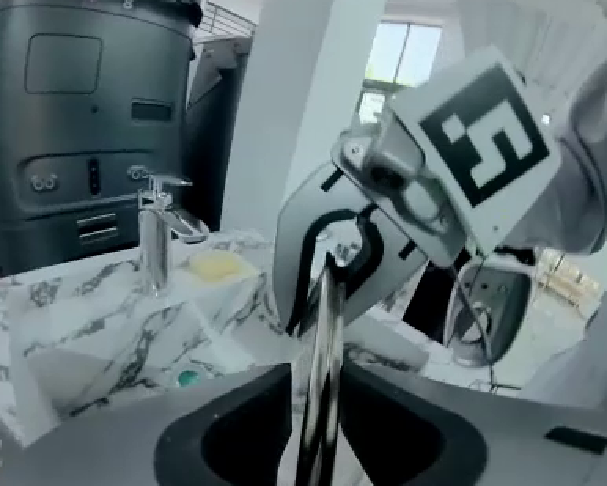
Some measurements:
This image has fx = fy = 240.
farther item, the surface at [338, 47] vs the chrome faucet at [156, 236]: the surface at [338, 47]
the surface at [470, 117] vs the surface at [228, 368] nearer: the surface at [470, 117]
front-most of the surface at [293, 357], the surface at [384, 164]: the surface at [384, 164]
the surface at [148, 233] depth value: 276 mm
